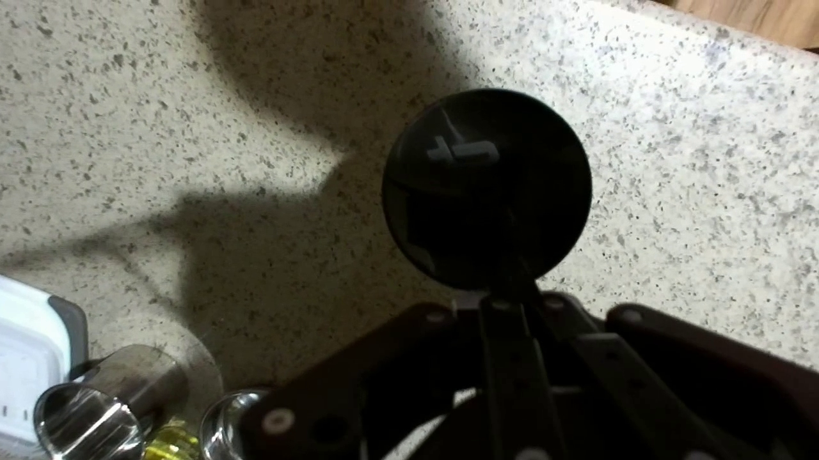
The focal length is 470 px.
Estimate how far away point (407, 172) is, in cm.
17.0
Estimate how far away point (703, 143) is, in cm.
35.8
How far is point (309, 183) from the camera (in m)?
0.404
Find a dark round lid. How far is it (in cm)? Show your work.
Position in the image: (487, 186)
Edge pixels: (384, 208), (589, 166)
Apparent span = √((589 − 384)² + (208 − 166)²) = 209 px
Actual span ≈ 7.5 cm
Distance from the camera = focal length × actual span ÷ apparent span = 470 × 7.5 ÷ 209 = 16.9 cm
